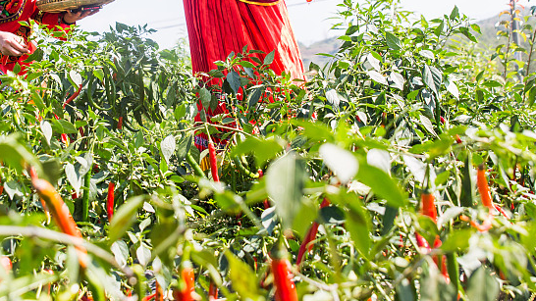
The camera depth at the red chili pepper at column 58, row 211 is 0.81 meters.
Lengthwise, the red chili pepper at column 58, row 211 comes in at around 0.14 meters.
